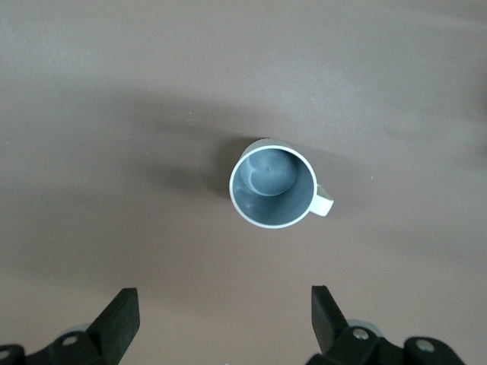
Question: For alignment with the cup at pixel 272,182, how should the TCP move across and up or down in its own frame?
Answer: 46 mm right / 36 mm up

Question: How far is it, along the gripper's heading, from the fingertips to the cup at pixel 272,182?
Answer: 212 mm

